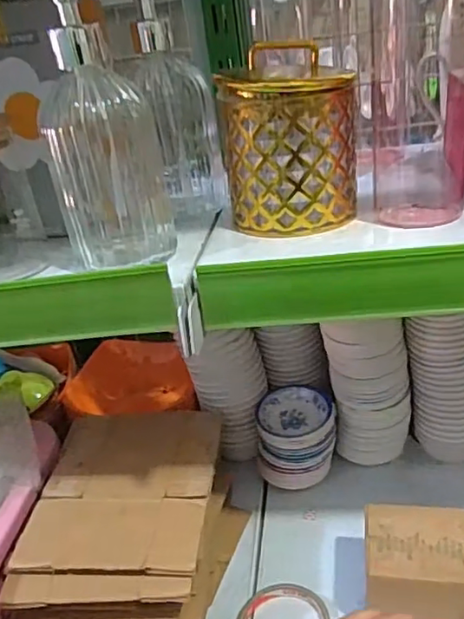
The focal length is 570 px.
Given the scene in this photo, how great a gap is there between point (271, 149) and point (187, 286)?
0.11m

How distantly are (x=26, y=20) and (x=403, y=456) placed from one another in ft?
1.90

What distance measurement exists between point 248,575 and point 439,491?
24.7 cm

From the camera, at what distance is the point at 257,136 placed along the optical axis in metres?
0.40

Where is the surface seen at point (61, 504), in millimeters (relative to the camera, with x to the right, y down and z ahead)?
(-158, 182, 527)

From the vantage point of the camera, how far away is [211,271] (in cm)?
38.9

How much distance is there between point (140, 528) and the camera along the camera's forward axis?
500 mm

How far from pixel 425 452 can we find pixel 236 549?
0.26m

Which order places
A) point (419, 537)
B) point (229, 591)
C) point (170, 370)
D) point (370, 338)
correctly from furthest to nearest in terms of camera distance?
point (170, 370) > point (370, 338) > point (229, 591) > point (419, 537)

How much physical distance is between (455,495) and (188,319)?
44.7cm

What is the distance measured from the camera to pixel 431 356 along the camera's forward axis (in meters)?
0.61

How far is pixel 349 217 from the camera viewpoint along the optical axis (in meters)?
0.44

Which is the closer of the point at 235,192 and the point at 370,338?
the point at 235,192

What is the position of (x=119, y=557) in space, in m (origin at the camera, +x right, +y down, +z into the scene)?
(-0.095, 0.209, 0.475)

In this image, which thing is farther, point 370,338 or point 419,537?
point 370,338

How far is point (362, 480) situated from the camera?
2.213 ft

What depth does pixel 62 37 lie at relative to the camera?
36.9 cm

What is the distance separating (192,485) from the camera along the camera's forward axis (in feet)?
1.79

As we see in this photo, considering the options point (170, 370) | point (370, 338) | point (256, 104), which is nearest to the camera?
point (256, 104)

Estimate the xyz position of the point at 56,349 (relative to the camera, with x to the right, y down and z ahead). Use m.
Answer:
(-0.243, 0.057, 0.809)

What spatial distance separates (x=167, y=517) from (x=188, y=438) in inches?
4.05

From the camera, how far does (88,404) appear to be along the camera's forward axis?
30.64 inches

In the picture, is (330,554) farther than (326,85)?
Yes
